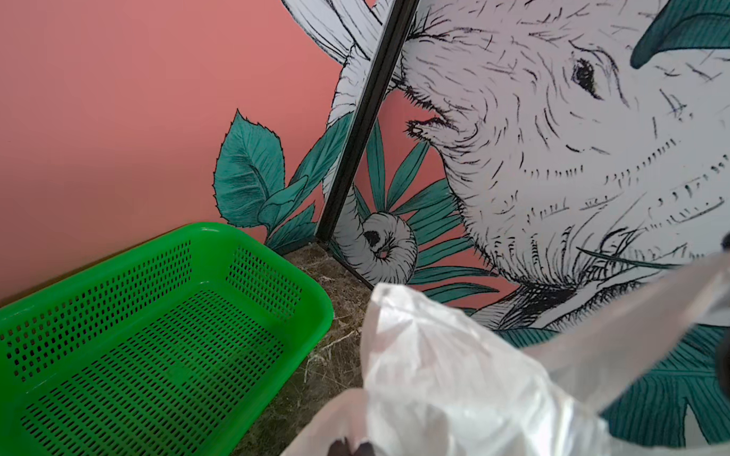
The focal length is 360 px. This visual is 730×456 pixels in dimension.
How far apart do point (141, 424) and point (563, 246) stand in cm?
65.1

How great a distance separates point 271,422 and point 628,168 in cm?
60.0

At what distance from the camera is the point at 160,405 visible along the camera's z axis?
0.411 meters

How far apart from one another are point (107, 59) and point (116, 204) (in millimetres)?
163

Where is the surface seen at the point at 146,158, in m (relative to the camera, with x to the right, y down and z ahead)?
(-0.281, -0.083, 0.448)

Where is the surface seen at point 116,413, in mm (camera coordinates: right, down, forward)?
(-288, 200, 384)

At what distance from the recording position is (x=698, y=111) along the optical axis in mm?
490

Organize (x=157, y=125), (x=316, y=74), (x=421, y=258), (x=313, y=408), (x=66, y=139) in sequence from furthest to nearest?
1. (x=421, y=258)
2. (x=316, y=74)
3. (x=313, y=408)
4. (x=157, y=125)
5. (x=66, y=139)

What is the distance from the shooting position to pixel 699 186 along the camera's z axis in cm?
50.3

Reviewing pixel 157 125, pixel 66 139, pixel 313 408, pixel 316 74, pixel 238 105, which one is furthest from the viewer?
pixel 316 74

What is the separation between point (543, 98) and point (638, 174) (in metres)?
0.170

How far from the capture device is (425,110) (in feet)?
2.302

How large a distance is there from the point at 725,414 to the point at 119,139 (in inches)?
35.08

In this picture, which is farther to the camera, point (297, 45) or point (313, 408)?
point (297, 45)

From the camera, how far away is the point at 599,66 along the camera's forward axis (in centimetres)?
54.1

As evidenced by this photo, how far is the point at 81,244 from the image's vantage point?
16.84 inches

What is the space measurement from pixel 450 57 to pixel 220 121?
1.344 ft

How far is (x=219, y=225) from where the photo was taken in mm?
572

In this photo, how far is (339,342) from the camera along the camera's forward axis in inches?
23.89

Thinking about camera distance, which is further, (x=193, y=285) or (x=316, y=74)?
(x=316, y=74)

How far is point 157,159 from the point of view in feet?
1.514

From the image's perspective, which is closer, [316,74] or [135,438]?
[135,438]

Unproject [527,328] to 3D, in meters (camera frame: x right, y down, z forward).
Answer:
(0.296, 0.174, 0.668)
